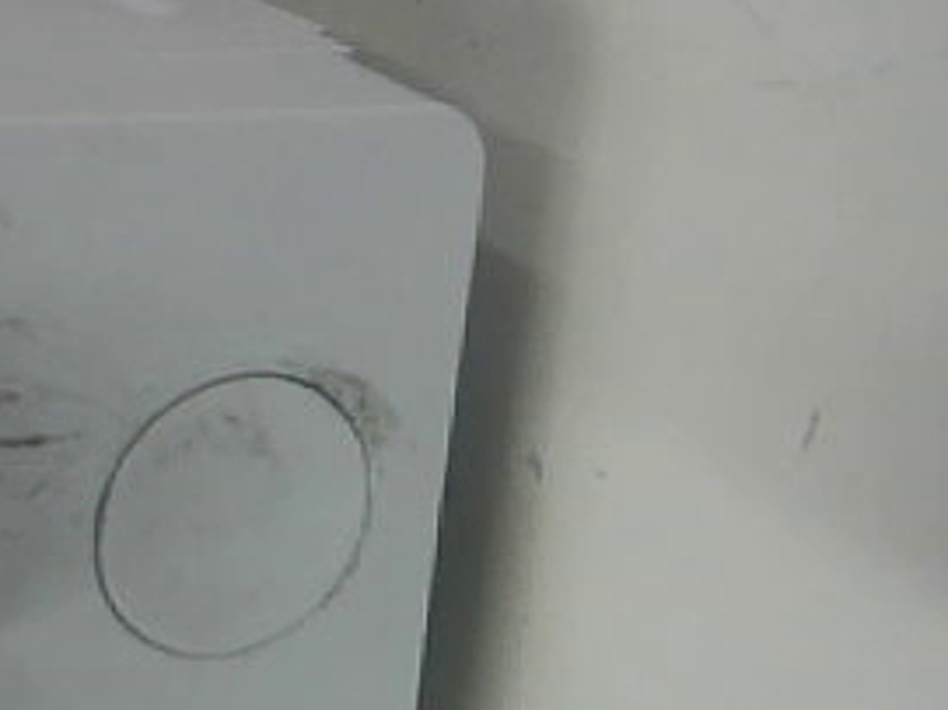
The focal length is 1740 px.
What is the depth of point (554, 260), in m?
0.218
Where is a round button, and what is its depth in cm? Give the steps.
Position in the image: (229, 512)
Opposite edges: (125, 625), (340, 410)
Apparent size = sqrt((340 - 125)^2 + (625 - 410)^2) = 304 px
True size ≈ 3.5 cm
Distance = focal length * true size / apparent size = 1740 * 3.5 / 304 = 20.0 cm
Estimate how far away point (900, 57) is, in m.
0.166
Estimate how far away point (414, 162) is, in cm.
19.4
